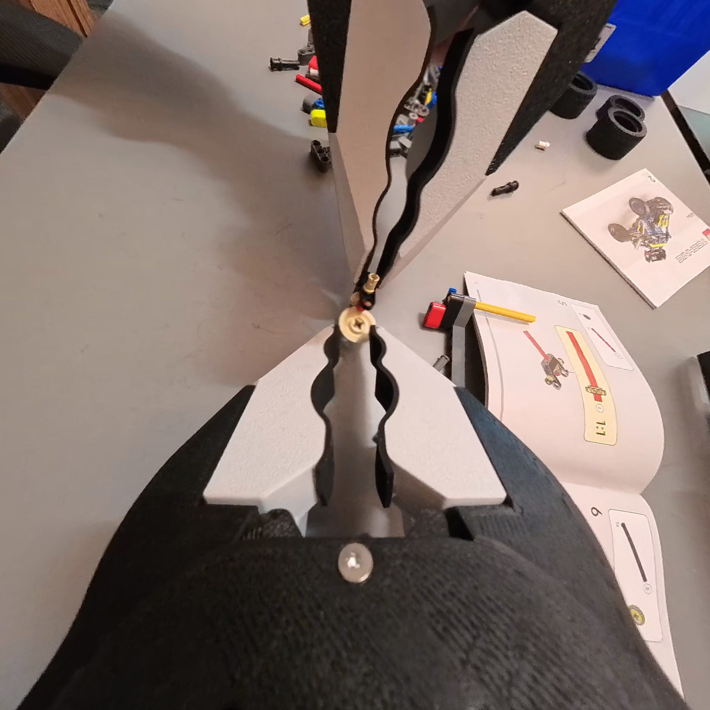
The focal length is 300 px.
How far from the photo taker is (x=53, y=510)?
11.9cm

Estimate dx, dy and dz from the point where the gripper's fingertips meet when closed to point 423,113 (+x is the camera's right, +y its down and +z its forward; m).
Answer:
(0.058, -0.190, 0.100)

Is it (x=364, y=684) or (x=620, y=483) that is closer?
(x=364, y=684)

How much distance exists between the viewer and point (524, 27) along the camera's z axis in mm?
90

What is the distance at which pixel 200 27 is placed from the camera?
24.9 centimetres

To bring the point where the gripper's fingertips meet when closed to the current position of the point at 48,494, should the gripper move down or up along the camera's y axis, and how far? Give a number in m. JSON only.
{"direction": "down", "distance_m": 0.071}

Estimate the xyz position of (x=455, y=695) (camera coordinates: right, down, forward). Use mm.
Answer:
(13, 43, 37)

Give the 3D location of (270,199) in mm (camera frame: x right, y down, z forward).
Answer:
(-56, -103, 198)

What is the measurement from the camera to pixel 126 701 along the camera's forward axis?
37 millimetres

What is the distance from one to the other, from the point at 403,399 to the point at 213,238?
15.8 cm

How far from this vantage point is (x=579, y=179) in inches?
10.69

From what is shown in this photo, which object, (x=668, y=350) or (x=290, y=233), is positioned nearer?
(x=290, y=233)

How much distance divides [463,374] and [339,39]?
14.7 centimetres

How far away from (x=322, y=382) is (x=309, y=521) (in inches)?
2.92

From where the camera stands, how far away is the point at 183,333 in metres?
0.15

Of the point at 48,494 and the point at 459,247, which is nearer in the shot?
the point at 48,494

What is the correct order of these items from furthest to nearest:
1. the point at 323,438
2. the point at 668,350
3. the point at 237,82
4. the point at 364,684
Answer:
1. the point at 237,82
2. the point at 668,350
3. the point at 323,438
4. the point at 364,684

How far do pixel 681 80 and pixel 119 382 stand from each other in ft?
2.35

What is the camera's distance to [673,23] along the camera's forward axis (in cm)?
29.6

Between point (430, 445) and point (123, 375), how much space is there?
0.15 m

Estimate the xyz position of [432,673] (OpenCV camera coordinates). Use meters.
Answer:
(0.010, 0.042, 0.039)

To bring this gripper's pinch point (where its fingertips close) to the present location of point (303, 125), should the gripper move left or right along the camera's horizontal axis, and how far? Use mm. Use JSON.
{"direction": "left", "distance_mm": 40}

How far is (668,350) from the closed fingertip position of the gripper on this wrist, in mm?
233

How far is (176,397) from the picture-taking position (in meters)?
0.14

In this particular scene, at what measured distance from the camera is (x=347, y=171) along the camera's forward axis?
0.364 ft

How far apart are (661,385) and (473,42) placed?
0.23 meters

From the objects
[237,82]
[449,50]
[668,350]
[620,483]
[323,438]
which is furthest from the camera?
[237,82]
